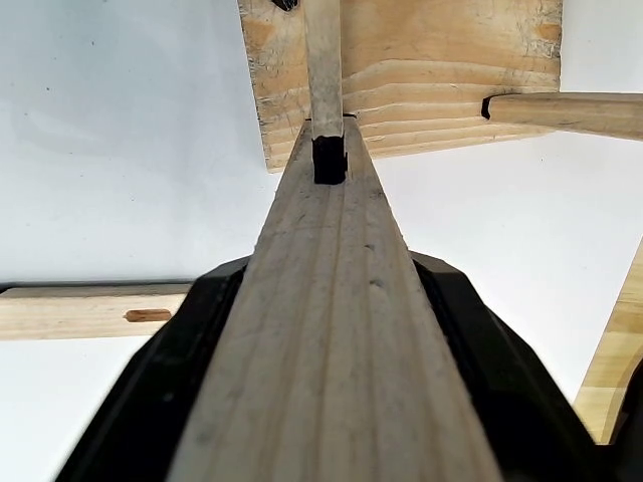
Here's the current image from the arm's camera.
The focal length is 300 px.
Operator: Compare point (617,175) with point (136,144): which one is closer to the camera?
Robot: Point (136,144).
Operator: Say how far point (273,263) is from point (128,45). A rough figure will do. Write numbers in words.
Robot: Twenty-one centimetres.
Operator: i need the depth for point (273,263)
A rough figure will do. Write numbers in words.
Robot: Seven centimetres.
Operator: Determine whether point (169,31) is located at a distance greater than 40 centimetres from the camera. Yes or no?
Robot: No.
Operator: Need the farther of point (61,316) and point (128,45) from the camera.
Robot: Point (61,316).
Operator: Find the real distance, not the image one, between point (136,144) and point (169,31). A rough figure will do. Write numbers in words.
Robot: Seven centimetres.
